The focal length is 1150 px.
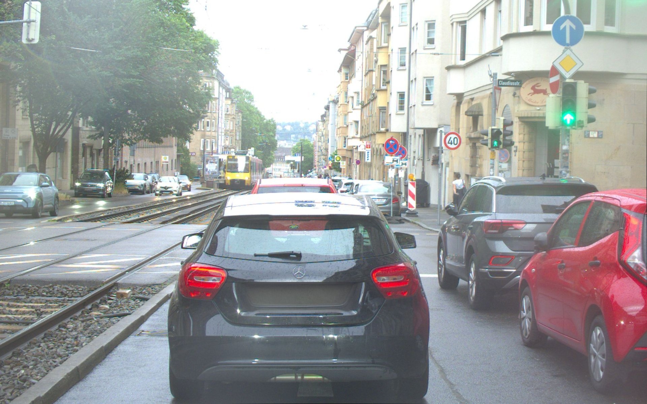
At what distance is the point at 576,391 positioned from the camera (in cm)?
845

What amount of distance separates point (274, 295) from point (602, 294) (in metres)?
2.53

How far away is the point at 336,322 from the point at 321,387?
455mm

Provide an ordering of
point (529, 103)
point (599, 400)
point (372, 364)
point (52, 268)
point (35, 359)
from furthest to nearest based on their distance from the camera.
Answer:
point (529, 103)
point (52, 268)
point (35, 359)
point (599, 400)
point (372, 364)

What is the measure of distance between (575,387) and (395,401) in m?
1.70

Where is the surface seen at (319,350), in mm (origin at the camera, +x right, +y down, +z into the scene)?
(-13, 958, 7280)

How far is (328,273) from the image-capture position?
7310 mm

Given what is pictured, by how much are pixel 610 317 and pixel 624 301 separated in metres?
0.65

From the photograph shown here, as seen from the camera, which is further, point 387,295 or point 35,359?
point 35,359

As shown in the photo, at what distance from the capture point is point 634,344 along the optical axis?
7824mm

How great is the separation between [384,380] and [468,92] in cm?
4099

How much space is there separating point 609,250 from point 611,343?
0.72 meters

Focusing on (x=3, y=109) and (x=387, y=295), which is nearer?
(x=387, y=295)

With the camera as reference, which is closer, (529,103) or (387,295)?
(387,295)

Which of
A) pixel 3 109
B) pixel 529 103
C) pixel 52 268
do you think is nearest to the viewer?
pixel 52 268

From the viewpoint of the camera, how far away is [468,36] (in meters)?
47.4

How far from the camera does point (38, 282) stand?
627 inches

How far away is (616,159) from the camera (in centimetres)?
3318

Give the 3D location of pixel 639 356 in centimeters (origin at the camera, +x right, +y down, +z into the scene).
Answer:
(215, 107, 782)

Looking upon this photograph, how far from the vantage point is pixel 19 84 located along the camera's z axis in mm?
66016

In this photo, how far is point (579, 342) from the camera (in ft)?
29.5

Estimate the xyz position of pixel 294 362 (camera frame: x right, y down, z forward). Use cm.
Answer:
(-17, 104, 729)

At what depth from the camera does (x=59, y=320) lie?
13.2 meters
